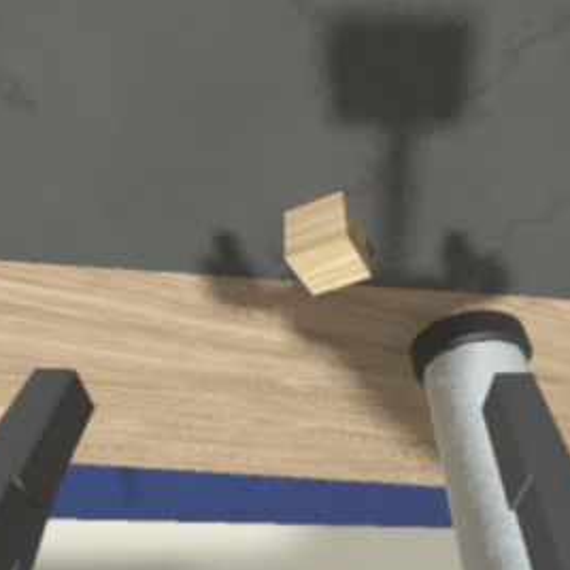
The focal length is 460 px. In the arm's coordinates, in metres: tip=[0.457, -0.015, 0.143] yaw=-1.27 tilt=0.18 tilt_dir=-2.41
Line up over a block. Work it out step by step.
Block: at (326, 243)
Where the gripper would land: (289, 138)
Offset right in the picture ≈ 0.015 m
Offset up in the picture ≈ -0.037 m
Picture right, in the arm's axes = (cos(yaw), sin(yaw)) = (cos(-1.27), sin(-1.27)) = (0.296, -0.955)
Picture up, in the arm's axes = (-sin(yaw), cos(yaw)) = (0.955, 0.296)
Move = offset right × picture right + offset up × picture up = 0.015 × (0.296, -0.955) + (-0.037) × (0.955, 0.296) = (-0.031, -0.025) m
Goal = tip + move = (0.457, -0.015) + (-0.031, -0.025) = (0.426, -0.040) m
Distance to move = √((-0.031)² + (-0.025)²) = 0.040 m
Lined up before the move (within 0.02 m)? 0.040 ≥ 0.02, so no
